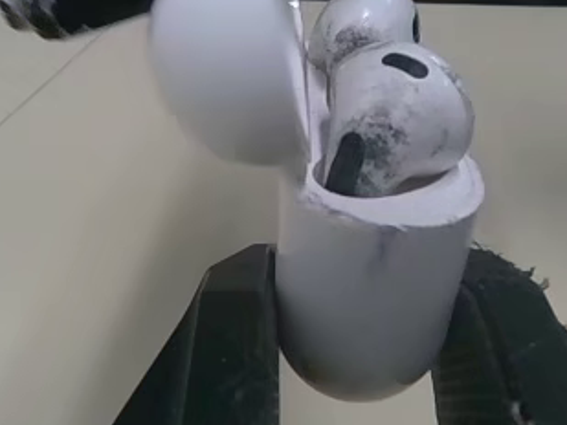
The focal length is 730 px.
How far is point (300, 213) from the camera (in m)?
0.069
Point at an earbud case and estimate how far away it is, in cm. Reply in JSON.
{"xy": [369, 266], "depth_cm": 6.8}
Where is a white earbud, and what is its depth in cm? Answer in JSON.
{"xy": [400, 110], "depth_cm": 7.1}
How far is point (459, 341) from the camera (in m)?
0.074
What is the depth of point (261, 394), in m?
0.064
